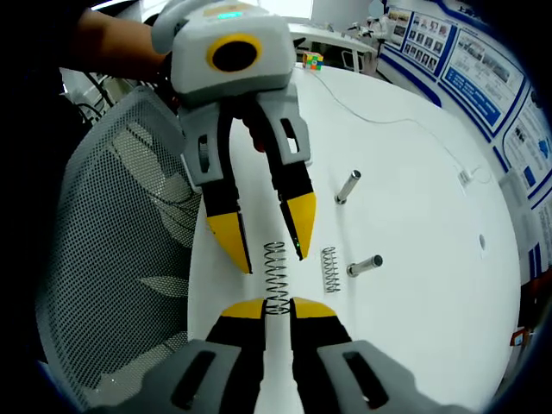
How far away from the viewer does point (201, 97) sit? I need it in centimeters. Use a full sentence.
Along the camera's viewing axis, point (201, 97) is 9.2 cm out.

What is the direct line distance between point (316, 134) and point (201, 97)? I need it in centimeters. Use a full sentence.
The 3D distance between point (316, 134) and point (201, 97) comes to 24.2 cm.

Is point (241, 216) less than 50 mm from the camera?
no

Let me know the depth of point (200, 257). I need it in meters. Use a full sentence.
From the viewpoint of this photo, point (200, 257) is 0.194 m away.

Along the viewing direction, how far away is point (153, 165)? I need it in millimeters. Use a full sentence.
The camera is separated from point (153, 165) by 179 mm.

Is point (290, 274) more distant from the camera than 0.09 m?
yes

